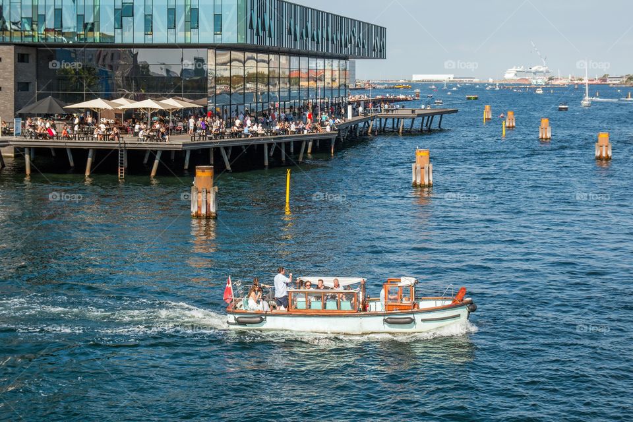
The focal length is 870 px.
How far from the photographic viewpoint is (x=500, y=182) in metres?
75.4

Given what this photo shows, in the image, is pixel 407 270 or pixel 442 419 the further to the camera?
pixel 407 270

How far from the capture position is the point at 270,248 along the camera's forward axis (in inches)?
1800

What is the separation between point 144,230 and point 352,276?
49.0ft

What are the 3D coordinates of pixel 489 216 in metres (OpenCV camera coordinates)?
(11.71, 0.38, 58.53)

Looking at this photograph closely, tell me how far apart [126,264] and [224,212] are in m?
14.0

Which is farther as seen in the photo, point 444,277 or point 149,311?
point 444,277

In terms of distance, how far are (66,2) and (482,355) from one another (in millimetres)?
58588

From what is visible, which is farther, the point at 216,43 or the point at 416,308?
the point at 216,43

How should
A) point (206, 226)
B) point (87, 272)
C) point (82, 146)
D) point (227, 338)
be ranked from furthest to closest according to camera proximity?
point (82, 146)
point (206, 226)
point (87, 272)
point (227, 338)

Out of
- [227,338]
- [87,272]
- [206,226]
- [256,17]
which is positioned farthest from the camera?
[256,17]

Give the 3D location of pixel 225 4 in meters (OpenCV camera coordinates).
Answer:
(-7.95, -17.93, 75.31)

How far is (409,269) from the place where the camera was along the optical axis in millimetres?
42406

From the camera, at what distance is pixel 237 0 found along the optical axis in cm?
7531

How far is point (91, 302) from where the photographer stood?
35.8 m

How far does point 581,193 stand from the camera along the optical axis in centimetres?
6862

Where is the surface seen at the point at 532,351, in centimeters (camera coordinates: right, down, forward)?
(784, 509, 3144)

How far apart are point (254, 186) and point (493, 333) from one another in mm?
35637

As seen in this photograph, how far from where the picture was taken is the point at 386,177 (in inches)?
2990

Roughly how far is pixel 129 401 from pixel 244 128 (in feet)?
162

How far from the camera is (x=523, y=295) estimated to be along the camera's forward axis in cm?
3828

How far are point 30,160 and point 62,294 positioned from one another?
35568 mm

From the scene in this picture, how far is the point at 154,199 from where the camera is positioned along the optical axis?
59.5 meters
